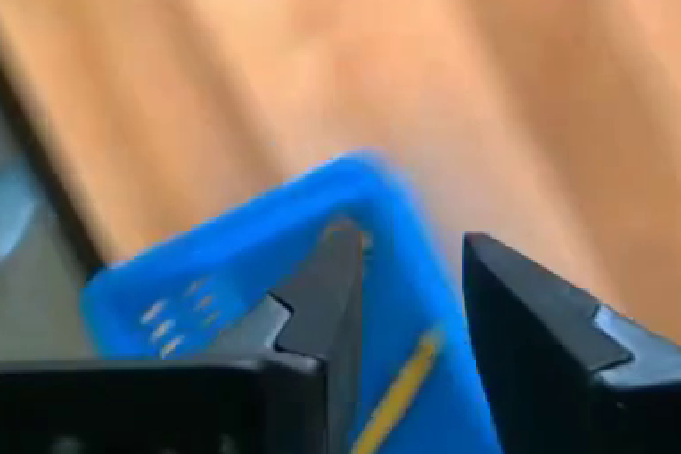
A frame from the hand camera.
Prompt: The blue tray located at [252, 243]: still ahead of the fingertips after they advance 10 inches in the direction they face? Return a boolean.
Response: false

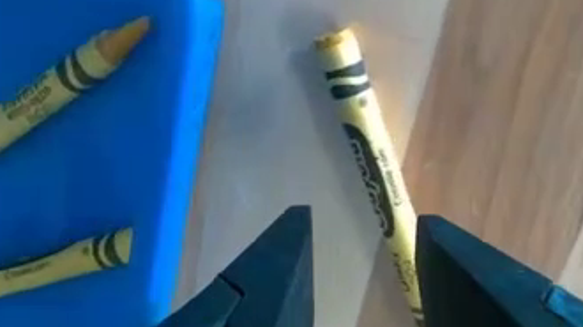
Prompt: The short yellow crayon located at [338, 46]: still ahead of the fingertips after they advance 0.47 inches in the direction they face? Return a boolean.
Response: true

